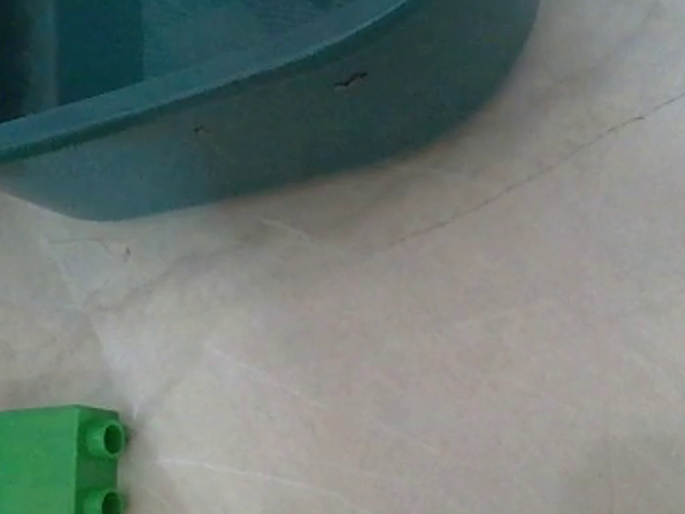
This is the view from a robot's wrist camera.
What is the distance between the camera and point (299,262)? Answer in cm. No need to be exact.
Roughly 18 centimetres from the viewpoint.
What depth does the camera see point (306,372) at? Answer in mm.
The depth is 172 millimetres.
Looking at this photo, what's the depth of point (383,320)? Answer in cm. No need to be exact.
Maybe 17 centimetres.
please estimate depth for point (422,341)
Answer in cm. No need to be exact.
Estimated at 17 centimetres.
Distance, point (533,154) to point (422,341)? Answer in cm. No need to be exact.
It comes to 5 centimetres.
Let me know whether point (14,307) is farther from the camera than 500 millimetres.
no
